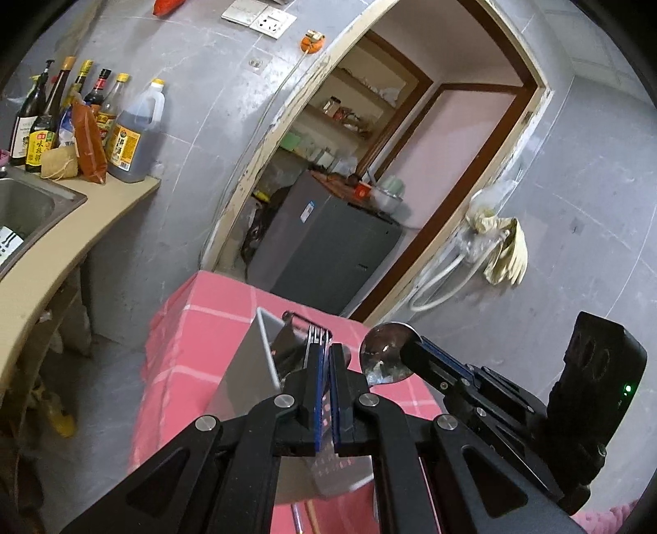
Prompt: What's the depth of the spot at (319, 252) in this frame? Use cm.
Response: 122.0 centimetres.

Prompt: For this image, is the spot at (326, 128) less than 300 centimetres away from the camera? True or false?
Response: True.

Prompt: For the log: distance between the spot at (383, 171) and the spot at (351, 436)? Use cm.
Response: 194.3 centimetres.

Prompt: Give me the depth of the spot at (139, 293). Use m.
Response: 0.708 metres.

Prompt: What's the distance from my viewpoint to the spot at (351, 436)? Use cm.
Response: 6.7 centimetres.

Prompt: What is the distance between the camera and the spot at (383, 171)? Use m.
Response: 1.729 metres.

